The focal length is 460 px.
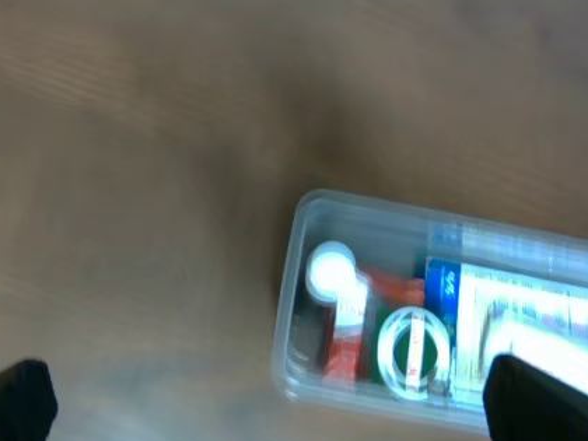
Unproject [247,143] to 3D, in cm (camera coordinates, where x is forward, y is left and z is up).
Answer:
(42.8, 4.5, 7.3)

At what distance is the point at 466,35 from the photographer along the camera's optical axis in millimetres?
503

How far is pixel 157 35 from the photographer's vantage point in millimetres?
445

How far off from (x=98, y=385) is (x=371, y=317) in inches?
8.81

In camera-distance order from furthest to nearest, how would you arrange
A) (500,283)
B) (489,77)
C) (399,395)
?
(489,77), (500,283), (399,395)

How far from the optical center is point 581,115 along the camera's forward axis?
1.633 feet

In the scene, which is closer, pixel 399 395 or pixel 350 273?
pixel 350 273

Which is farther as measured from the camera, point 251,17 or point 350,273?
point 251,17

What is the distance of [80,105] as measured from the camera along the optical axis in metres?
0.41

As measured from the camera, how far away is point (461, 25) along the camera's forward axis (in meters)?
0.51

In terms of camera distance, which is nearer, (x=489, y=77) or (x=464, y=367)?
(x=464, y=367)

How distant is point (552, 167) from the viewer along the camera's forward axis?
1.557 feet

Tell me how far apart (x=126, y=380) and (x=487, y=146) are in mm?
401

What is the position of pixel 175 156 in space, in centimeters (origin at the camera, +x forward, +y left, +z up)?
(41.4, 11.0, 6.0)

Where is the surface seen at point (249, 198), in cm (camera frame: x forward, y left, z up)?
(41.4, 4.1, 2.0)

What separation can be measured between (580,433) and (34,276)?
0.40m

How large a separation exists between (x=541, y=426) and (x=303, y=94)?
413mm

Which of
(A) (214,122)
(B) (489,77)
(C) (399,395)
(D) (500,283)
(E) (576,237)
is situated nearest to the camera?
(C) (399,395)

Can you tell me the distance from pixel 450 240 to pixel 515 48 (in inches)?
9.37

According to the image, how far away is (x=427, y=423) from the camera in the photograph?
38.5cm

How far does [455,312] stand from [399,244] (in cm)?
7.8

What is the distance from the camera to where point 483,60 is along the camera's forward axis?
49.7 centimetres

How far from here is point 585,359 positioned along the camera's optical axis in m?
0.37
